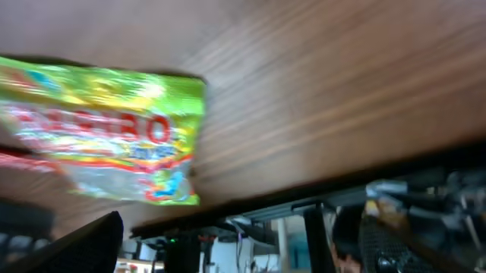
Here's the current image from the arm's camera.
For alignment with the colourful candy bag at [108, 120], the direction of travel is left.
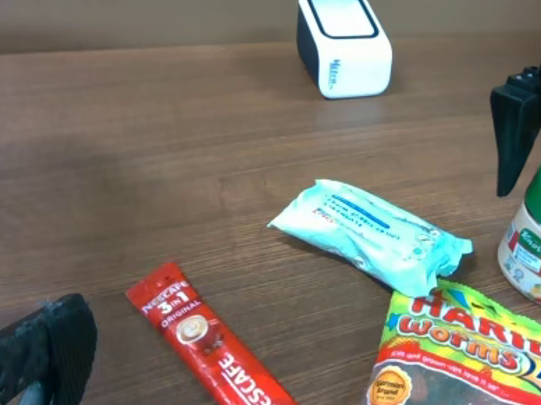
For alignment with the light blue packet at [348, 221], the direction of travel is right.
